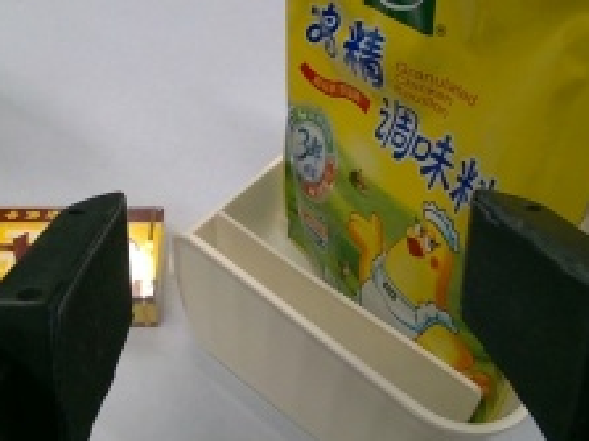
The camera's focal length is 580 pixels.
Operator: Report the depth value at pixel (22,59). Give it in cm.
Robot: The depth is 42.2 centimeters.
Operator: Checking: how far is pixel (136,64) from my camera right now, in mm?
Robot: 429 millimeters.
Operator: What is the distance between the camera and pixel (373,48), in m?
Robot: I'd say 0.184 meters.
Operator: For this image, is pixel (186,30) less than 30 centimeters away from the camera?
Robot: no
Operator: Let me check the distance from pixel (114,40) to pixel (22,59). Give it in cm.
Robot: approx 7.3 centimeters
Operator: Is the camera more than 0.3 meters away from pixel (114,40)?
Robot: yes
